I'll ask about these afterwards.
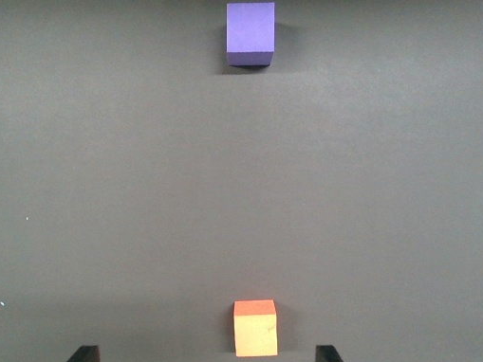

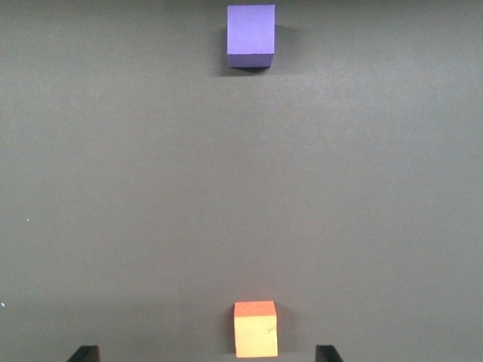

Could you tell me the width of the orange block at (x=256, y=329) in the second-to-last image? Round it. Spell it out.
six centimetres
